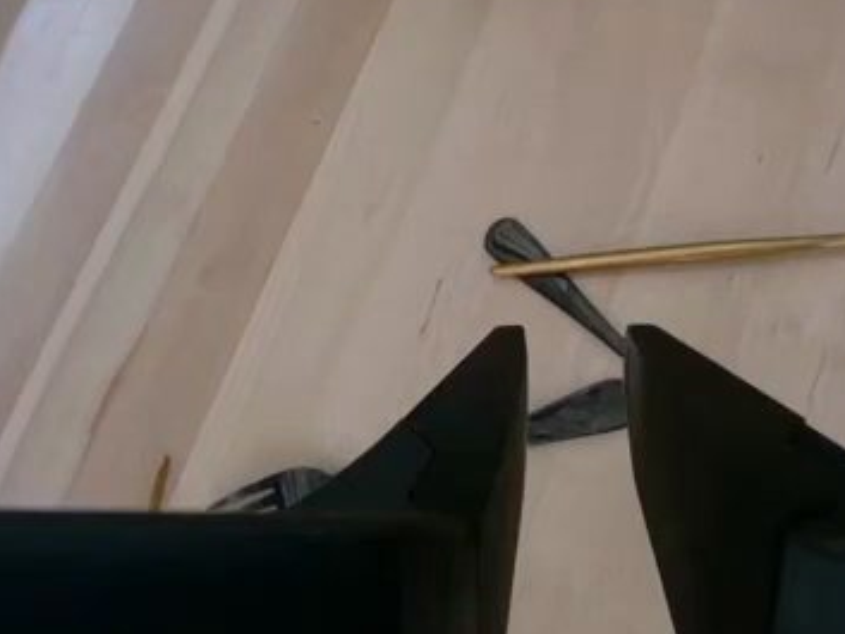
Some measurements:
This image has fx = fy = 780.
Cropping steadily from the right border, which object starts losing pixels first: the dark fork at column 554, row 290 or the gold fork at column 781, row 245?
The gold fork.
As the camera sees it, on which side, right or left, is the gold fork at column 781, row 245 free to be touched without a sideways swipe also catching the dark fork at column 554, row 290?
Right.
